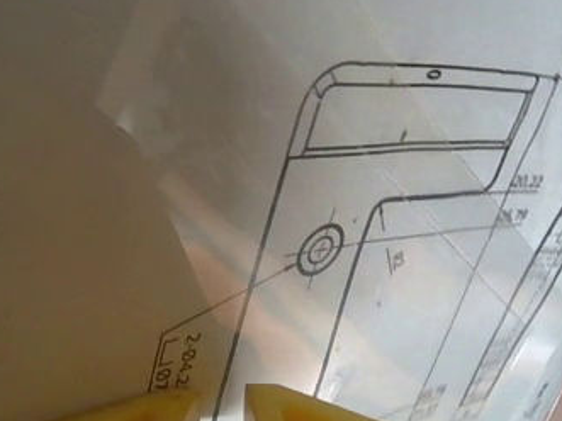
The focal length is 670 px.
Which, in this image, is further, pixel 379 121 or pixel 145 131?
pixel 379 121

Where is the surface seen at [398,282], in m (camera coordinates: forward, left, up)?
(0.108, -0.018, -0.011)

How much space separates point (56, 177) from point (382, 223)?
0.051 metres

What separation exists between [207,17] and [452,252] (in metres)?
0.066

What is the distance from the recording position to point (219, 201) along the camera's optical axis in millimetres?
76

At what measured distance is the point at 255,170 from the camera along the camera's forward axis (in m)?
0.077

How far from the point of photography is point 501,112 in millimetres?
103

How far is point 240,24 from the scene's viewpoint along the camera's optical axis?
2.61 inches

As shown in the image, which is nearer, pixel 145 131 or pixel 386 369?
pixel 145 131

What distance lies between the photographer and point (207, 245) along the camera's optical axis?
0.078 metres

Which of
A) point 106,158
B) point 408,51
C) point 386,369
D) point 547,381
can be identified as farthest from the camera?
point 547,381

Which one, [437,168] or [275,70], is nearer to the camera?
[275,70]

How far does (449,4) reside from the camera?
0.084 meters

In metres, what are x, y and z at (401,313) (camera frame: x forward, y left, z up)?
(0.113, -0.019, -0.016)

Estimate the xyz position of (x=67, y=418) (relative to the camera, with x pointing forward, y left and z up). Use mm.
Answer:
(78, 25, -24)

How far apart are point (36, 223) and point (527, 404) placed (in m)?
0.147

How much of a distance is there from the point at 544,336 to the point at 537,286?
2.2 cm

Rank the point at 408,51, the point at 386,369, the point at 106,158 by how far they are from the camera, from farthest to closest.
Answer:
the point at 386,369 > the point at 408,51 > the point at 106,158

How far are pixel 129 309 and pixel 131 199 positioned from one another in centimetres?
1.4

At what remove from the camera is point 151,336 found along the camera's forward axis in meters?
0.079

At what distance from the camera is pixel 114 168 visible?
0.065 metres

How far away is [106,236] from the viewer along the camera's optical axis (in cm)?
6.8

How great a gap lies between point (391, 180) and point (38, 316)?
5.0 cm
